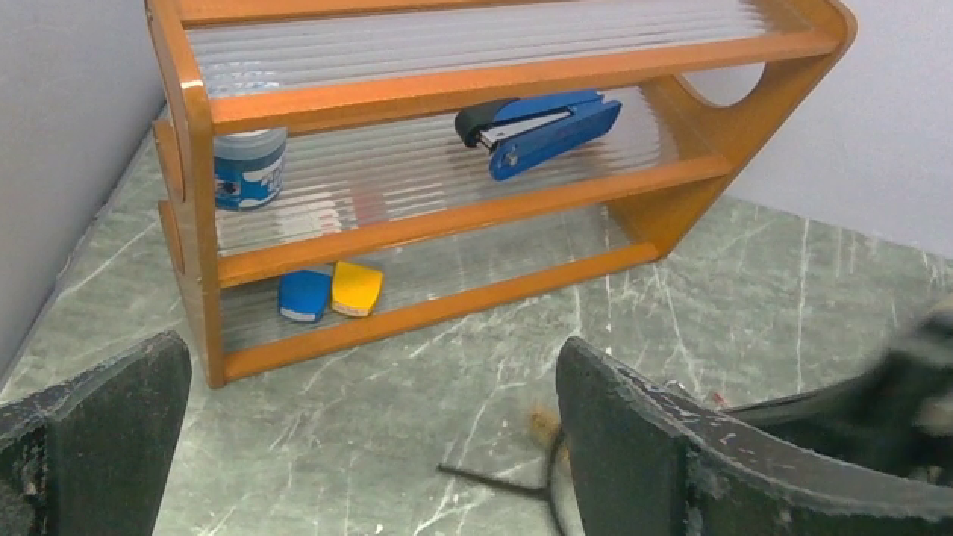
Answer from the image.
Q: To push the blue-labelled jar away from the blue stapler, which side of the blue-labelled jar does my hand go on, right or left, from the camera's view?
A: Right
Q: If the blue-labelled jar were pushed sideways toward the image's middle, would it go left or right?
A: Right
